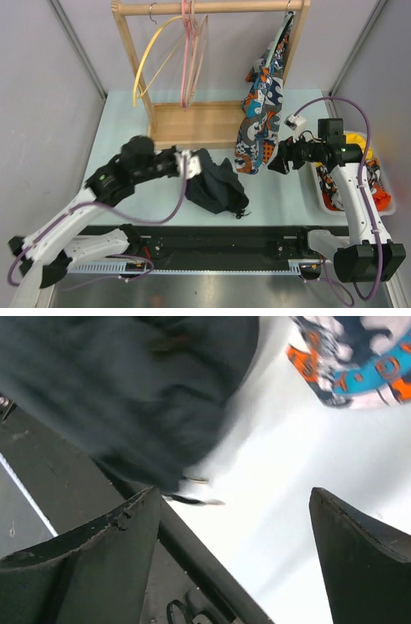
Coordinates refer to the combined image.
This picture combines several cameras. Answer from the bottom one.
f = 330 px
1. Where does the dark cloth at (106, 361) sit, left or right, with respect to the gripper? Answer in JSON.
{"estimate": "left"}
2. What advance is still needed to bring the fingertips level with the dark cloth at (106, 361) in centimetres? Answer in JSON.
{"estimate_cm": 16.2}
